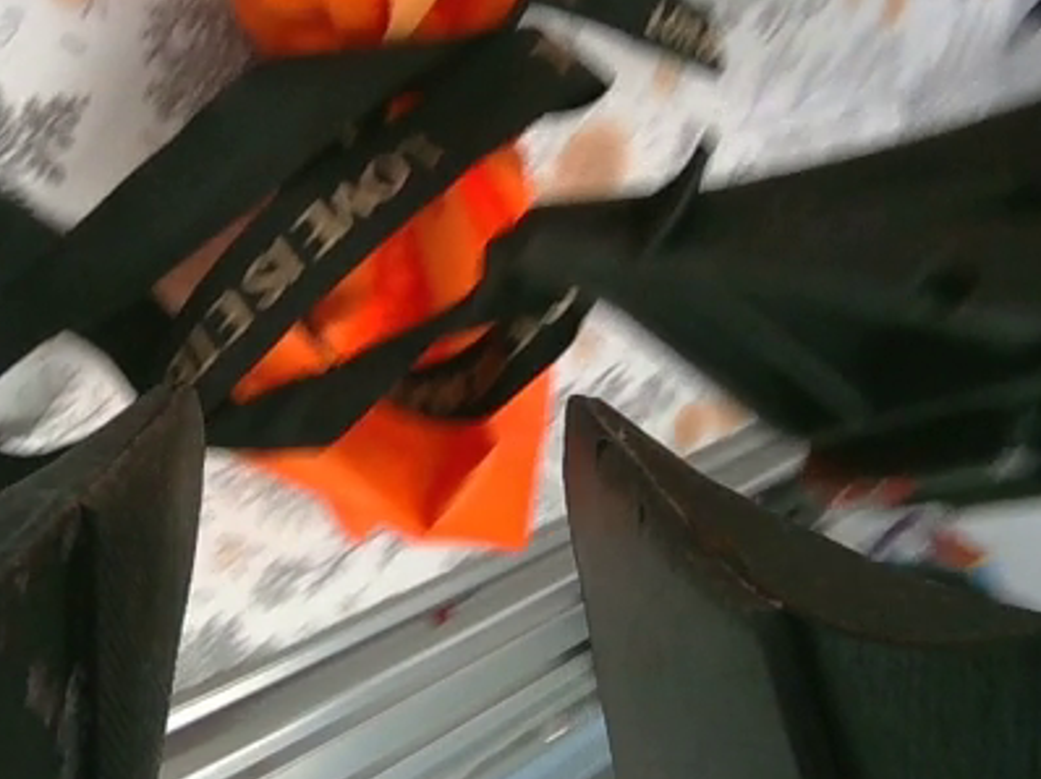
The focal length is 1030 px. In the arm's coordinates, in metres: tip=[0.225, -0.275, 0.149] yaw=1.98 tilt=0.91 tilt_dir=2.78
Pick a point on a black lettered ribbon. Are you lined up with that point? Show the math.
Black lettered ribbon: pixel (304, 202)
Spot straight below the gripper: (22, 255)
Offset right in the image ≈ 0.044 m
Offset up in the image ≈ 0.015 m
Image right, in the arm's axes = (cos(yaw), sin(yaw)) = (cos(1.98), sin(1.98)) = (-0.398, 0.917)
Image up, in the arm's axes = (-sin(yaw), cos(yaw)) = (-0.917, -0.398)
Move = offset right · image right + offset up · image up = 0.044 · (-0.398, 0.917) + 0.015 · (-0.917, -0.398) = (-0.031, 0.034) m
New position = tip + move = (0.225, -0.275) + (-0.031, 0.034) = (0.194, -0.241) m
Distance to move = √((-0.031)² + 0.034²) = 0.046 m
Lined up (within 0.02 m)? 0.046 ≥ 0.02, so no
